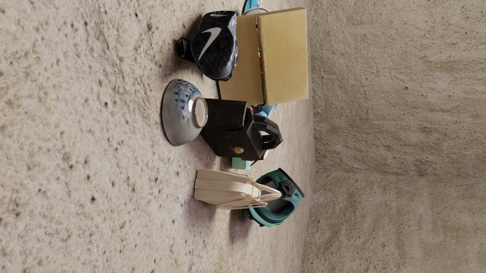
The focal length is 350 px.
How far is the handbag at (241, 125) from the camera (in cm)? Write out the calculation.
Opposite edges: (200, 133), (280, 133)
True span ≈ 20.7 cm
Span in pixels = 280 - 200 = 80 px
Depth = focal length * true span / span in pixels = 350 * 20.7 / 80 = 90.6 cm
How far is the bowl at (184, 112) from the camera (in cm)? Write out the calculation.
Opposite edges: (180, 78), (180, 145)
True span ≈ 14.5 cm
Span in pixels = 145 - 78 = 67 px
Depth = focal length * true span / span in pixels = 350 * 14.5 / 67 = 75.7 cm
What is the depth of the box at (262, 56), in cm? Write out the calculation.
Opposite edges: (269, 11), (269, 104)
True span ≈ 25.5 cm
Span in pixels = 104 - 11 = 93 px
Depth = focal length * true span / span in pixels = 350 * 25.5 / 93 = 96.0 cm
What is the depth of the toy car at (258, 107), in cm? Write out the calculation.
Opposite edges: (261, 66), (252, 111)
True span ≈ 15.4 cm
Span in pixels = sqrt((261 - 252)^2 + (111 - 66)^2) = 46 px
Depth = focal length * true span / span in pixels = 350 * 15.4 / 46 = 117.2 cm
